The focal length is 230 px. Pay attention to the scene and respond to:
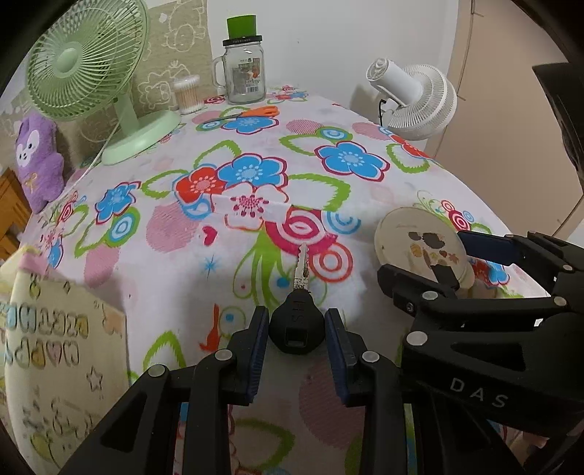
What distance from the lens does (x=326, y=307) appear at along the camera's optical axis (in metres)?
0.137

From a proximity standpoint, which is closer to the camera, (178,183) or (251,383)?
(251,383)

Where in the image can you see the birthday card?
(55,329)

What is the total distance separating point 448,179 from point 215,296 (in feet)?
0.936

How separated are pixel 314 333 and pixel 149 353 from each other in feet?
0.360

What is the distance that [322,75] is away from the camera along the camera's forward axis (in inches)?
19.54

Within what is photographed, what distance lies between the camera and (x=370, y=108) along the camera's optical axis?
66.5 cm

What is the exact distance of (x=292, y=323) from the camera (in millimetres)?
116

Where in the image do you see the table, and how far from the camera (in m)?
[256,154], 0.235 m

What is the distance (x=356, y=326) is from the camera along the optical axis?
0.427 ft

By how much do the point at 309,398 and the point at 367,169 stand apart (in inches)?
8.52

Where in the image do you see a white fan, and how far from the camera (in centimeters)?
(416, 99), 46.3 centimeters

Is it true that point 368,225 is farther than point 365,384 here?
Yes

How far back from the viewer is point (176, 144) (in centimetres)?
26.6

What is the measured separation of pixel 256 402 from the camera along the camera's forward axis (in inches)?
4.15

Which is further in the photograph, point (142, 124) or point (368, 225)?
point (142, 124)

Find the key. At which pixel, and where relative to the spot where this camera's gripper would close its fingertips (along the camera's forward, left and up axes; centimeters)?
(298,325), offset (-1.6, -0.2, -0.2)

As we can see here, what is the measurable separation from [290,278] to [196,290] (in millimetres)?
66

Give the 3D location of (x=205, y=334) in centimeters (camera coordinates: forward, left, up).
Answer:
(12.7, 5.6, -4.9)

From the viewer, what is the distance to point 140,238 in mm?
170

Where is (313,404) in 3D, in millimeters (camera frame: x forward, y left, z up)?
(105, -11, -83)
